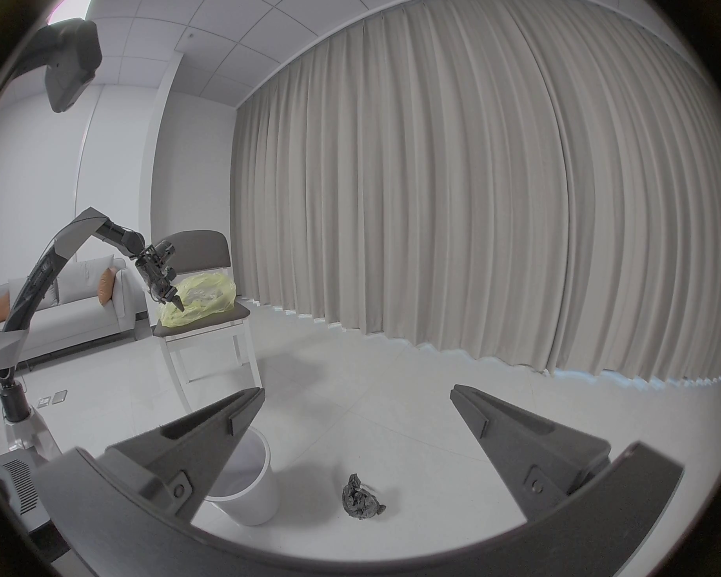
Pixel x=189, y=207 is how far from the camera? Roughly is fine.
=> Estimated at 2.0m.
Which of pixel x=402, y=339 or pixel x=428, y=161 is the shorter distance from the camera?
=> Pixel x=428, y=161 is closer.
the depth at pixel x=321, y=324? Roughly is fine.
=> The camera is 1.8m from pixel x=321, y=324.
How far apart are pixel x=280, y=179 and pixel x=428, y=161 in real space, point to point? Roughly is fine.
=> It comes to 1.5m.
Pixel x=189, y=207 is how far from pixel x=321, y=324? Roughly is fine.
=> That's roughly 2.3m.
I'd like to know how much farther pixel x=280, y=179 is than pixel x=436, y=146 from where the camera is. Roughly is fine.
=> Estimated 0.8m.
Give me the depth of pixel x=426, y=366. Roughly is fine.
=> 1.1m or so.
